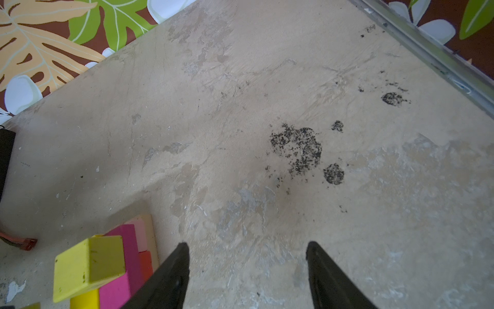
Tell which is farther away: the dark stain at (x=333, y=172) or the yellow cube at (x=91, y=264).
The dark stain
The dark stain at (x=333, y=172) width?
0.7 in
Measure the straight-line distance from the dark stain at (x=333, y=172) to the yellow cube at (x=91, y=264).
8.2 in
